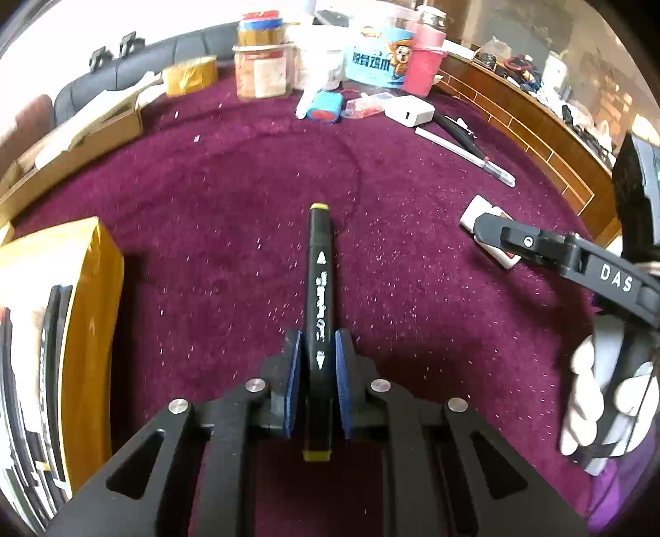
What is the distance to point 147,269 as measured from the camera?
0.14 m

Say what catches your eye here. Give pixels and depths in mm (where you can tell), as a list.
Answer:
- cardboard box [75,136]
- yellow box [62,323]
- bottle [475,211]
- black marker [319,289]: 129 mm

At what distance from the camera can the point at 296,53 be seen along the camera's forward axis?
0.25 metres

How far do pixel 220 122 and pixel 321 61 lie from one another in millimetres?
167

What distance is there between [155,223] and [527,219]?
354 mm

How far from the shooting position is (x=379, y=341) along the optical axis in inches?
5.09

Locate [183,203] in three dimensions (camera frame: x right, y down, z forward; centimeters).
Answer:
(-10.3, -5.2, 17.1)

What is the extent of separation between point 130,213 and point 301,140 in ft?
0.56

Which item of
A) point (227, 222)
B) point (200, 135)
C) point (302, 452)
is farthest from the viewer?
point (200, 135)

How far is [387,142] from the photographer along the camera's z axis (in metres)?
0.24

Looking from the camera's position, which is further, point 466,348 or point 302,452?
point 466,348

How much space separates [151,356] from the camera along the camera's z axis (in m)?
0.11

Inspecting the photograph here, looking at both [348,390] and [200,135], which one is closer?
[348,390]

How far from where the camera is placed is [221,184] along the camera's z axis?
0.605 feet

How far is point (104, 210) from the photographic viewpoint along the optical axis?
0.541 feet

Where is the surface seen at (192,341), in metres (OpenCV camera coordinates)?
(-0.066, 0.037, 0.120)

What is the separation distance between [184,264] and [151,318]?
40mm

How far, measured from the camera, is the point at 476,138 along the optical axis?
0.925ft
